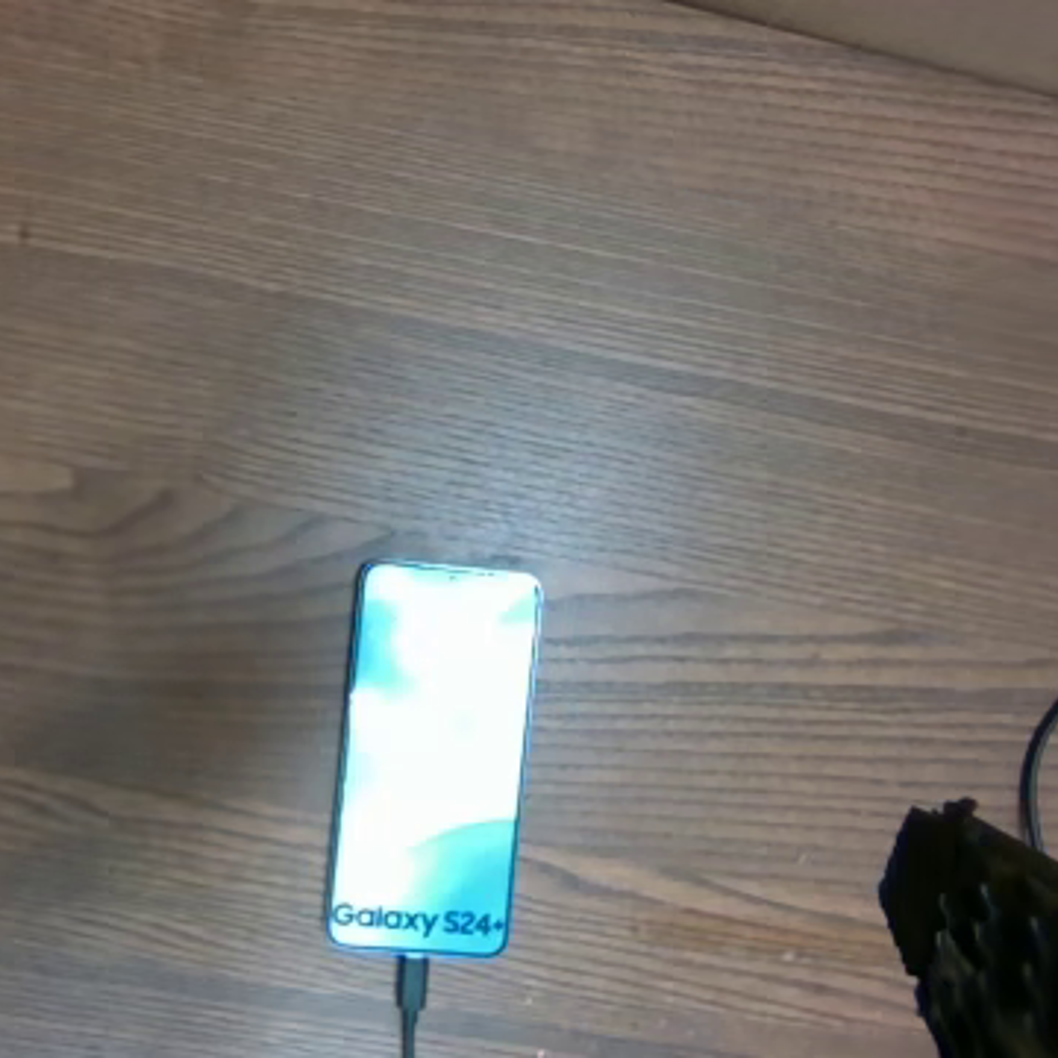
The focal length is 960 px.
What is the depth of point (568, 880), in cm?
40.2
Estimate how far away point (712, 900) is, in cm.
40.8
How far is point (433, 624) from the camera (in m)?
0.392
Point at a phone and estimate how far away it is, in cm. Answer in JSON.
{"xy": [445, 633], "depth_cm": 39.2}
